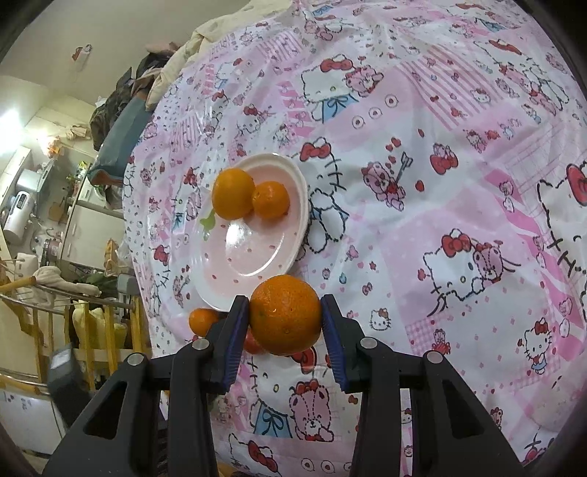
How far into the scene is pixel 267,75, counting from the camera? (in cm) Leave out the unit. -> 32.0
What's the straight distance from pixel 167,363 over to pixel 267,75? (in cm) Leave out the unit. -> 42.7
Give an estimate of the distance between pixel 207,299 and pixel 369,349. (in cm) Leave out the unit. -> 22.8
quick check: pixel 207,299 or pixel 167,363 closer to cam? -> pixel 167,363
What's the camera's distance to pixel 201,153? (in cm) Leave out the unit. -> 40.9
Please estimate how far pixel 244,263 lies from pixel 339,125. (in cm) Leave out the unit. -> 19.9
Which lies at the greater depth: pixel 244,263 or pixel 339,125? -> pixel 244,263
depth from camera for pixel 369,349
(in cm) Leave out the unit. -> 7.1
